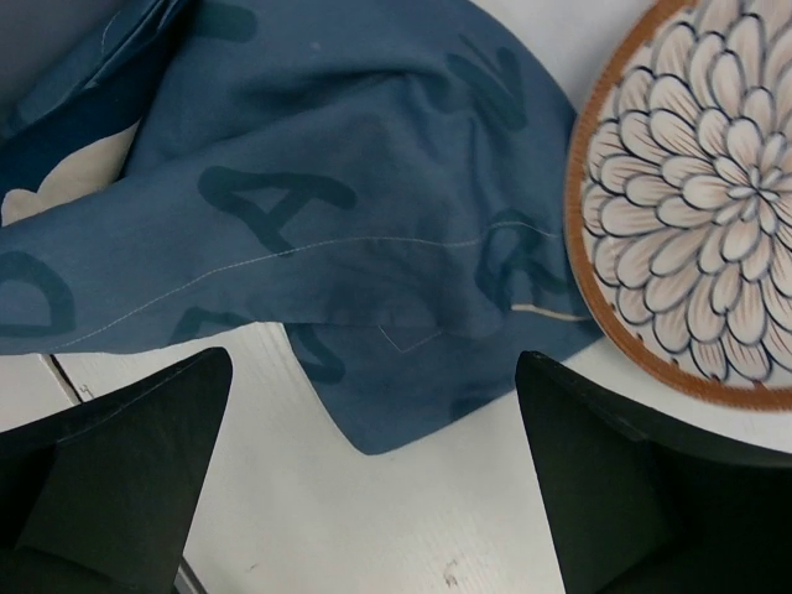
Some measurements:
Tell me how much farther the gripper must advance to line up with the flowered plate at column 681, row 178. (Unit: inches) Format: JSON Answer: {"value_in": 4.7}
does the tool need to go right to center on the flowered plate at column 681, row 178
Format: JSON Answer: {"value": true}
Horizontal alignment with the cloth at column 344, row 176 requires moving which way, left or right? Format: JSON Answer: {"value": "left"}
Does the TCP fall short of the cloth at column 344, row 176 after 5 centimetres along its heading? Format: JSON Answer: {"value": true}
